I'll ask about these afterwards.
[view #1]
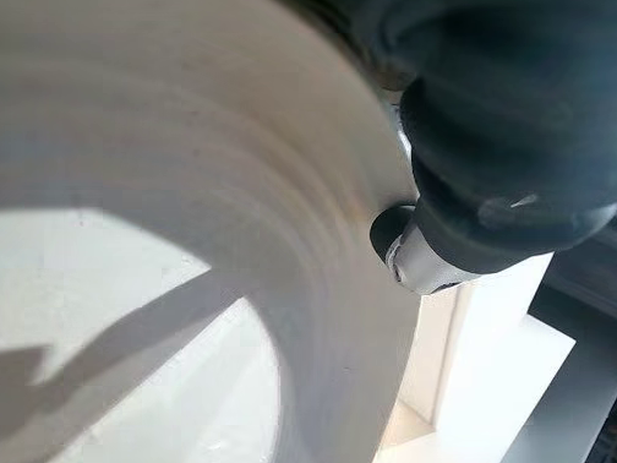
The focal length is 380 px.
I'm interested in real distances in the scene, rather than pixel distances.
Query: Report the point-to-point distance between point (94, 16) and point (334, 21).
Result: 1.7 inches.
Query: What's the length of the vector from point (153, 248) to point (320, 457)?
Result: 4.7 inches.
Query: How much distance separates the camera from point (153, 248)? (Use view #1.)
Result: 4.4 inches.
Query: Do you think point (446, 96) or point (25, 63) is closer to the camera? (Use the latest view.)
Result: Point (446, 96).
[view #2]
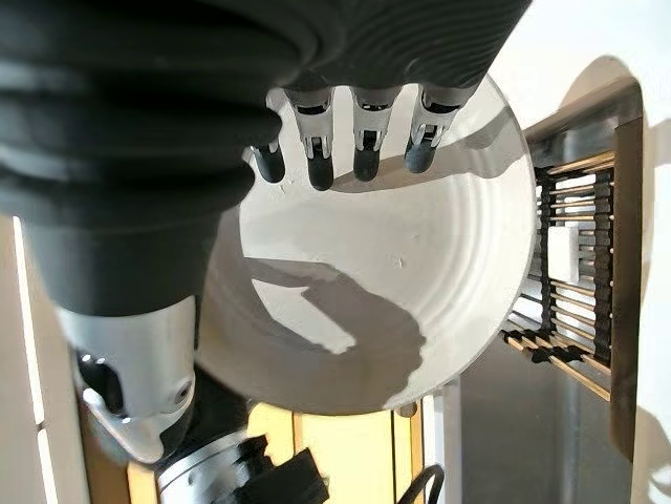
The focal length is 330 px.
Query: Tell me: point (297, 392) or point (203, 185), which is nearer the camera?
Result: Point (203, 185).
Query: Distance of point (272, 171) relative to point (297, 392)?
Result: 4.9 inches.
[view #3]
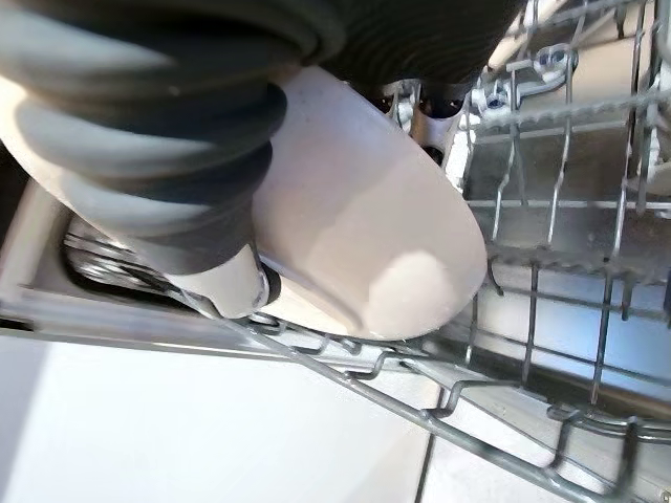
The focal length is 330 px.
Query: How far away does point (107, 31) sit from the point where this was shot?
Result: 1.6 inches.
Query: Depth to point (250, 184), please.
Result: 2.6 inches.
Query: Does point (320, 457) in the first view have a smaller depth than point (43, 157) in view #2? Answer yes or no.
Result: No.
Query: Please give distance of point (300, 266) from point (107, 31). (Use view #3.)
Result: 3.0 inches.
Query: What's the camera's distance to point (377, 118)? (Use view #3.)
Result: 3.2 inches.
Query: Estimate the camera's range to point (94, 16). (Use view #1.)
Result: 3.1 inches.
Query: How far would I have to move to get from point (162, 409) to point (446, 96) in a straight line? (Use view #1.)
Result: 5.4 inches.
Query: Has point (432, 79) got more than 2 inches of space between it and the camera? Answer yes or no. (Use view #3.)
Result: Yes.
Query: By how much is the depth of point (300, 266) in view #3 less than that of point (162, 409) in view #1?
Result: 1.1 inches.
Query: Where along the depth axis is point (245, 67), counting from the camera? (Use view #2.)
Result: 2.1 inches.
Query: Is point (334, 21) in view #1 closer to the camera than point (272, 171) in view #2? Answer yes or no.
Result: Yes.
